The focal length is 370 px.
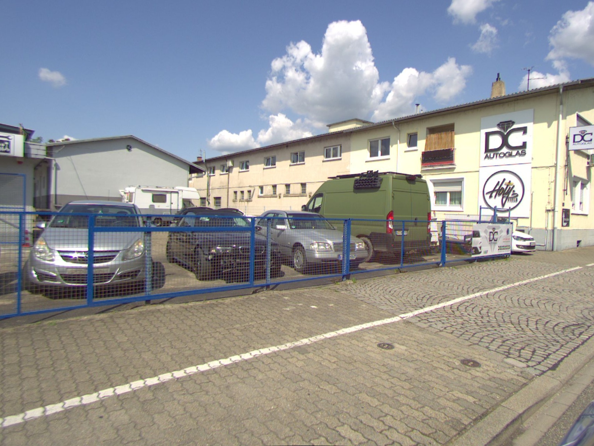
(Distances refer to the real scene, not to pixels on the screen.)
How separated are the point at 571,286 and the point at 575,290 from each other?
17.1 inches

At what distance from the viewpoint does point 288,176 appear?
106 feet

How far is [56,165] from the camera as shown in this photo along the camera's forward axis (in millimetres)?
28749

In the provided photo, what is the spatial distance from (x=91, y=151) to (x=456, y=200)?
27.7m

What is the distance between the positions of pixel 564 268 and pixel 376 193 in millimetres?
5867

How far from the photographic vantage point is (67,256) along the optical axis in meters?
5.40

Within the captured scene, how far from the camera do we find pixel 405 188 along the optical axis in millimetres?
10433

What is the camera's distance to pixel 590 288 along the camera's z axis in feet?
24.9

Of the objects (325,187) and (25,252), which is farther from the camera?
(325,187)

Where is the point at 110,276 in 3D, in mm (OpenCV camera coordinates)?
(-2615, 715, 5258)

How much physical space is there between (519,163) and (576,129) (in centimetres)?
260

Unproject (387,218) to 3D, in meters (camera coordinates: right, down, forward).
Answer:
(2.07, -0.10, 8.41)

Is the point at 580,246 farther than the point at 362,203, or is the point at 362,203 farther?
the point at 580,246

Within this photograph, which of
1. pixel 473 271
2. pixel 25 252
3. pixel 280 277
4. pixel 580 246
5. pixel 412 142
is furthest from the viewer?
pixel 412 142

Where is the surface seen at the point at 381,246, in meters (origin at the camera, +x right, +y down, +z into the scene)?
(2.37, 0.64, 10.29)

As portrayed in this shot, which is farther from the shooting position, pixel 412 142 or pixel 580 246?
pixel 412 142

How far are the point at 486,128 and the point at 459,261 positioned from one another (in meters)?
10.8

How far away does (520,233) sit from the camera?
14507mm

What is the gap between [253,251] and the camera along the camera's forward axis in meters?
7.18

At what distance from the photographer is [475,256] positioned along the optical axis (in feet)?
36.8

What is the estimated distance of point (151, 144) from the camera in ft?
107

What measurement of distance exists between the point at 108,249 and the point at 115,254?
17 cm

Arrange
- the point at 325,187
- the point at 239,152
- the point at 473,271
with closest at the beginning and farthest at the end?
1. the point at 473,271
2. the point at 325,187
3. the point at 239,152
